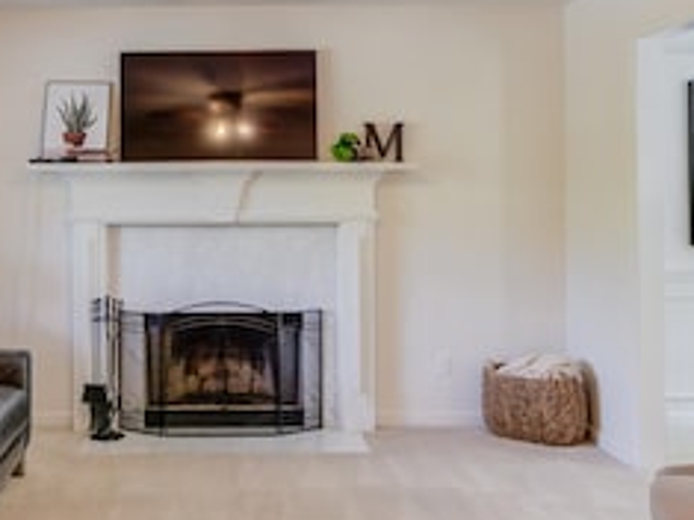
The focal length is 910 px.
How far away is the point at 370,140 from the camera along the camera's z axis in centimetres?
561

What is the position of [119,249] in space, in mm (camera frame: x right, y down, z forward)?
(-1420, -66, 5525)

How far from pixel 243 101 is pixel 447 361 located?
2031 millimetres

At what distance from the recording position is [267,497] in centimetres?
439

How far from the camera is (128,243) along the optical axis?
553cm

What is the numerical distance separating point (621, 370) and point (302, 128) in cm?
221

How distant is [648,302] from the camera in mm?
4969

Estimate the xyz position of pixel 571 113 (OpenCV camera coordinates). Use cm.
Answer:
(132, -90, 572)

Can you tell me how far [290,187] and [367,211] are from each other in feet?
1.60

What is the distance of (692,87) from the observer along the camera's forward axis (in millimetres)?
5891

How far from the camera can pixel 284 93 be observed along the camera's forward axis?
18.0 feet

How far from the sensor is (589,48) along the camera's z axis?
214 inches

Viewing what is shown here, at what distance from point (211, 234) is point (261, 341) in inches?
28.9

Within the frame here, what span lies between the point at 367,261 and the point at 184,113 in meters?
1.43

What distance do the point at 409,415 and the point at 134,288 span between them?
186cm

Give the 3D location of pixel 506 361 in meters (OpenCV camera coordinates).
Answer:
(0.93, 0.60, 5.79)

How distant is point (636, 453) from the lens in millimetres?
5074

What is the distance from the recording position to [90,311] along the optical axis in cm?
544
